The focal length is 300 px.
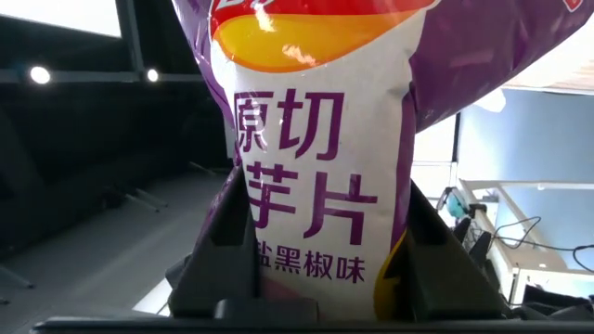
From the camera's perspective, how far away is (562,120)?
5.872ft

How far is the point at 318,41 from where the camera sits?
0.070 m

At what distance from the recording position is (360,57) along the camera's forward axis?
69 mm

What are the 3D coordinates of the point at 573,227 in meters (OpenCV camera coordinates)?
(1.440, 0.325, 1.539)

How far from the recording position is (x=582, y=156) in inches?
65.50

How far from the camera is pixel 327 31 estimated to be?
0.229 ft

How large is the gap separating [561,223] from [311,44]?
2132 millimetres

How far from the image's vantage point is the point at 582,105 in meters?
1.702

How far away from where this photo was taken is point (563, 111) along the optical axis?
5.871ft

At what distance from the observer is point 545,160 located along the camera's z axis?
1894 millimetres

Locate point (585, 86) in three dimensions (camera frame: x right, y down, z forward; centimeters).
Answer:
(31.7, -8.6, 32.6)

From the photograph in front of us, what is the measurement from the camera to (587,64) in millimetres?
303

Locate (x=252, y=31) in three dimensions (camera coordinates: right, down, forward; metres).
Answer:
(-0.010, -0.033, 0.074)
